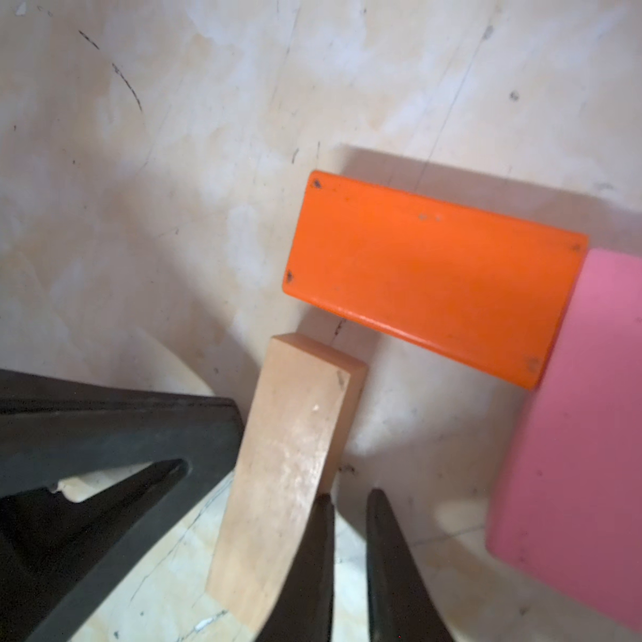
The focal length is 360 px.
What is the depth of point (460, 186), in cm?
8.6
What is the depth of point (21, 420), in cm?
7.9
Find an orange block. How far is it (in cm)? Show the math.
Pixel: (456, 277)
Opposite edges: (292, 246), (563, 313)
Size in pixels = sqrt((563 - 292)**2 + (313 - 246)**2) = 279 px
Physical size ~ 5.8 cm
Depth = focal length * physical size / size in pixels = 360 * 5.8 / 279 = 7.5 cm
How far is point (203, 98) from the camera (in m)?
0.115
